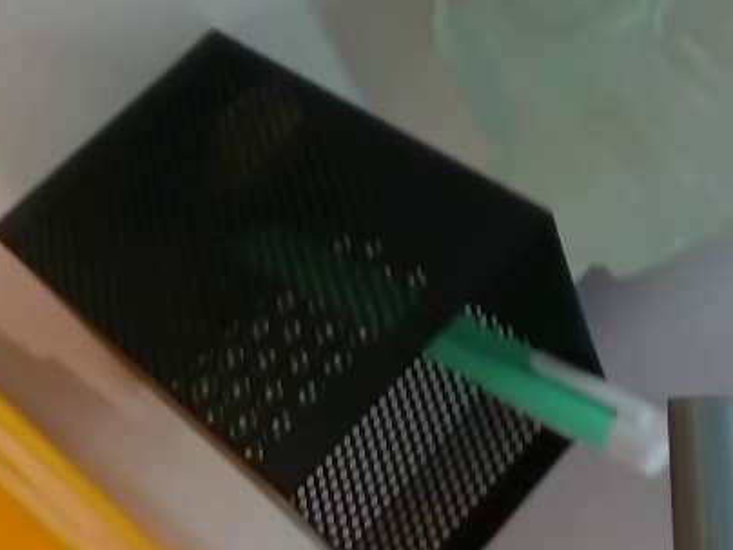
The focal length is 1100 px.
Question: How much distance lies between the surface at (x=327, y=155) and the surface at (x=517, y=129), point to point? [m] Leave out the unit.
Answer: 0.125

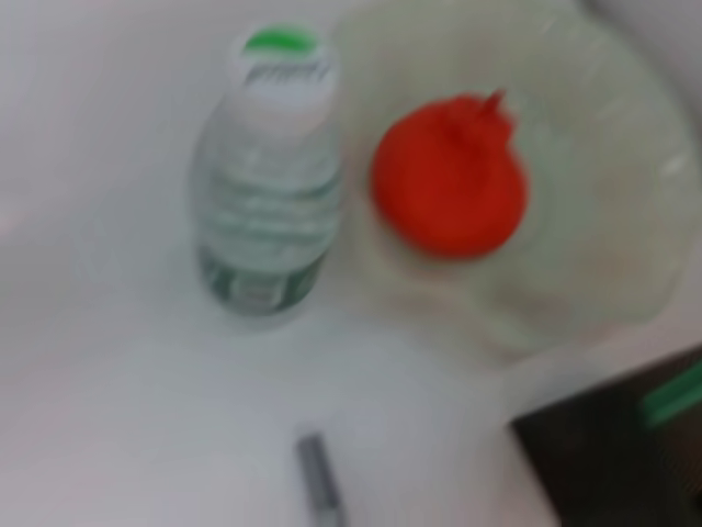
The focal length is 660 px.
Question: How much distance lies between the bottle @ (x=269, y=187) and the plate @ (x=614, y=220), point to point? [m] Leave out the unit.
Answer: 0.236

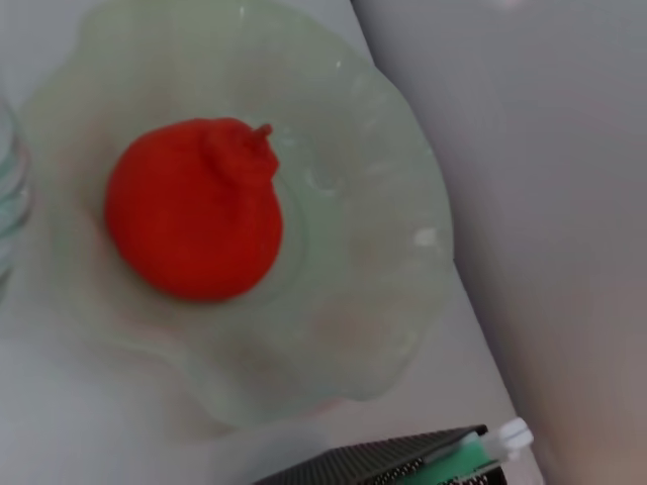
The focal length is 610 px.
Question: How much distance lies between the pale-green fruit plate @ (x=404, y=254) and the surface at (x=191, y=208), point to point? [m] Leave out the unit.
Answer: 0.129

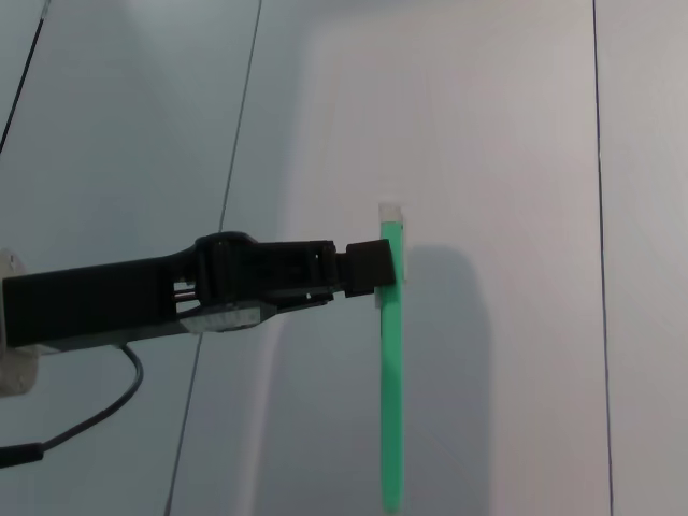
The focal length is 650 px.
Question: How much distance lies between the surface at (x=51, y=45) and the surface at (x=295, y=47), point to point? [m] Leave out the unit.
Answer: 0.355

